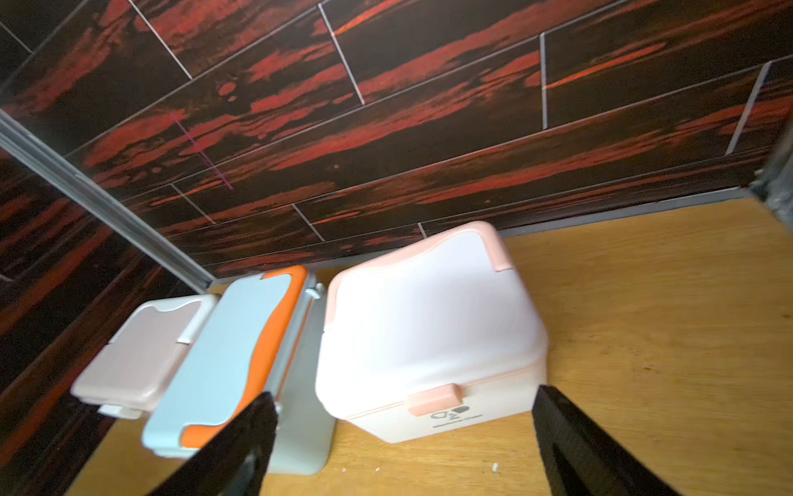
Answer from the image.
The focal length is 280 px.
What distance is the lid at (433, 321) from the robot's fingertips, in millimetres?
around 160 millimetres
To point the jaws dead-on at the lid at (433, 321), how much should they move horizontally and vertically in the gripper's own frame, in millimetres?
right by 28 millimetres, then down by 82 millimetres
